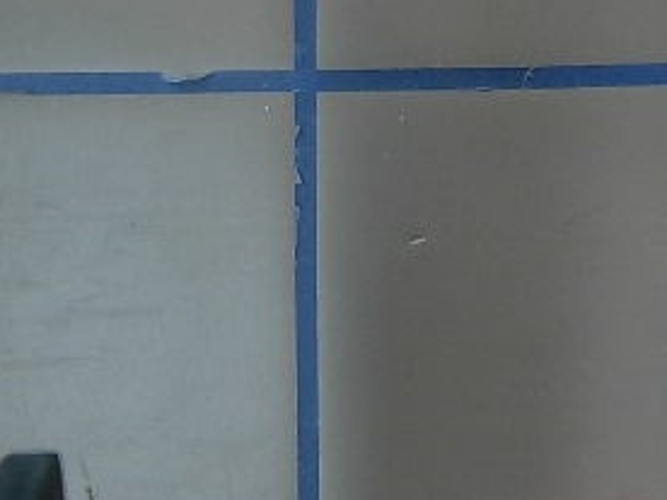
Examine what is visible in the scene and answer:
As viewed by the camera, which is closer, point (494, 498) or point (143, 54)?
point (143, 54)

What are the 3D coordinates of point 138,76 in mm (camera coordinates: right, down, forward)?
(-86, -77, 494)

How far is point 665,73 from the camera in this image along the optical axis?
0.50 m

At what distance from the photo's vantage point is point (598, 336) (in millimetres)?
520

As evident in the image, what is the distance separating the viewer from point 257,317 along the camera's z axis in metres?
0.52

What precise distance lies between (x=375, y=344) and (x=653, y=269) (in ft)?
0.43

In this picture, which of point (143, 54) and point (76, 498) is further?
point (76, 498)

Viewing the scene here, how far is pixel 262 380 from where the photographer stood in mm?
521

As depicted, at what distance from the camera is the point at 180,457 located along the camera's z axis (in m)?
0.53

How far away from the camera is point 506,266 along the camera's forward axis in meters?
0.51

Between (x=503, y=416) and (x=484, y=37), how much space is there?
0.17 m

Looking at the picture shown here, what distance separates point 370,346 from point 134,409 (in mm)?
113

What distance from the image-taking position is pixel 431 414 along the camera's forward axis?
0.53 m

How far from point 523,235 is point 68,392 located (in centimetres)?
21.9

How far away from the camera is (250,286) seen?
513mm

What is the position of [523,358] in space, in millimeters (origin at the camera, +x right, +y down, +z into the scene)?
(87, 50, 521)

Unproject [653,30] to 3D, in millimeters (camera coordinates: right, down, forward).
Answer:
(141, -97, 495)

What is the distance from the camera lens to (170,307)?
20.24 inches

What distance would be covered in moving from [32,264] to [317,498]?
0.17 metres

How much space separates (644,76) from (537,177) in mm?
64
